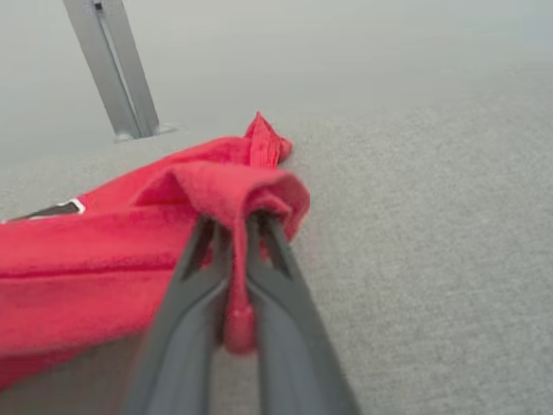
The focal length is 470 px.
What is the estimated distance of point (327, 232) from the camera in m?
0.272

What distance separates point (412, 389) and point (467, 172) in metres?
0.156

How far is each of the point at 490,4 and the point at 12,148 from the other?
744mm

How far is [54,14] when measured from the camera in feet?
1.950

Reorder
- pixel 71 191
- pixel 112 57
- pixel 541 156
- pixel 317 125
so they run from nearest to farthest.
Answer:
pixel 541 156, pixel 71 191, pixel 317 125, pixel 112 57

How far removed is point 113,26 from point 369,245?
52.7 centimetres

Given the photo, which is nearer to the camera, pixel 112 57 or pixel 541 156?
pixel 541 156

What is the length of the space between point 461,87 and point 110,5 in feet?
1.514

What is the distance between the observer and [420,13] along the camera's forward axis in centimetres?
65.5

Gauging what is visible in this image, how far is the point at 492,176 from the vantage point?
299mm

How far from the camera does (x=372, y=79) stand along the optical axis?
70.5 centimetres

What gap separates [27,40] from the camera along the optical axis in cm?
60.9

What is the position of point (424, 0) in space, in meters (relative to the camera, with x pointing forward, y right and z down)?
(0.644, 0.202, -0.283)

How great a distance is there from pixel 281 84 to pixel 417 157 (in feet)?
1.345

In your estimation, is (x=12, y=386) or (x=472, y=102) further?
(x=472, y=102)

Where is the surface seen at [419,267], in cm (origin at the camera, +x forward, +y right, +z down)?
(24.6, 7.0, 2.9)

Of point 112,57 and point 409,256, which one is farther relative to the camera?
point 112,57

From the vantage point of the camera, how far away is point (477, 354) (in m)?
0.207

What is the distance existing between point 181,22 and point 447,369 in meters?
0.566

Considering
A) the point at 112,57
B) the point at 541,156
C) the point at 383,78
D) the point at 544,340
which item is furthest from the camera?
the point at 383,78

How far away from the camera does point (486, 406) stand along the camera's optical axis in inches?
7.54

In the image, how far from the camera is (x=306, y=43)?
66.1 centimetres

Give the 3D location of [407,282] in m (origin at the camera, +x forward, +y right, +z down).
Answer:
(0.238, 0.063, 0.036)
